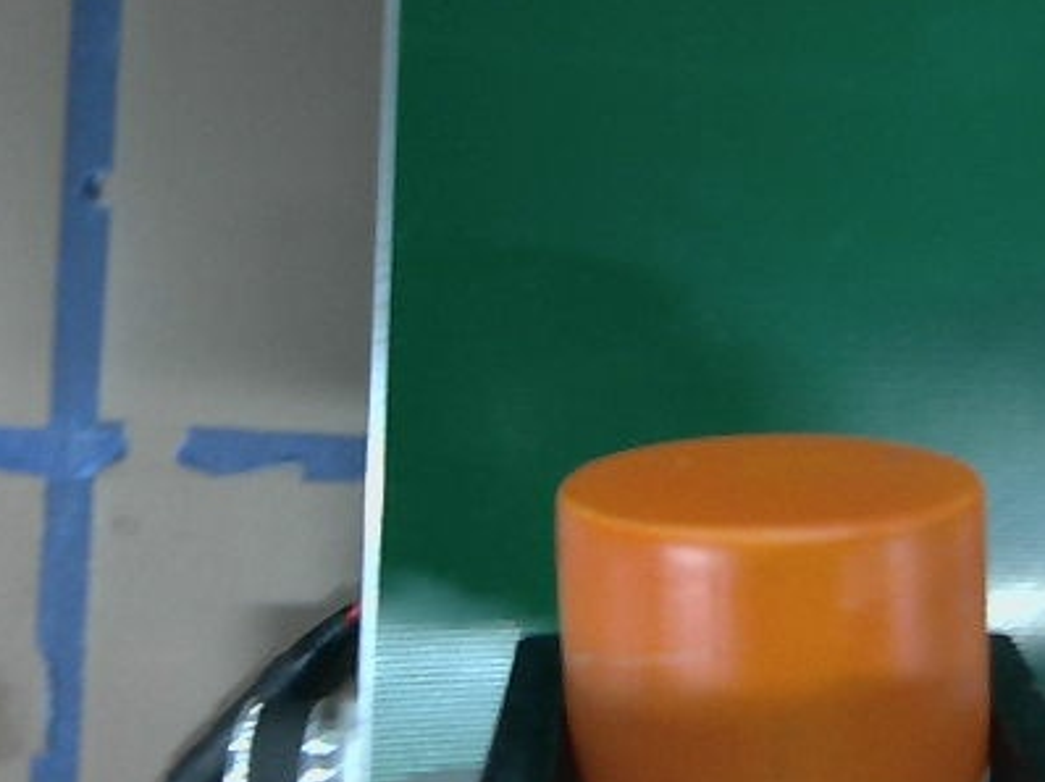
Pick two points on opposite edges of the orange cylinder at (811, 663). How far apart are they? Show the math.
True size ≈ 4.3 cm
Edges: (565, 663), (985, 663)
Apparent size = 985 − 565 = 420 px
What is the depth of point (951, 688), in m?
0.119
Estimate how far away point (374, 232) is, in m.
0.253
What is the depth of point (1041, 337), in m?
0.188
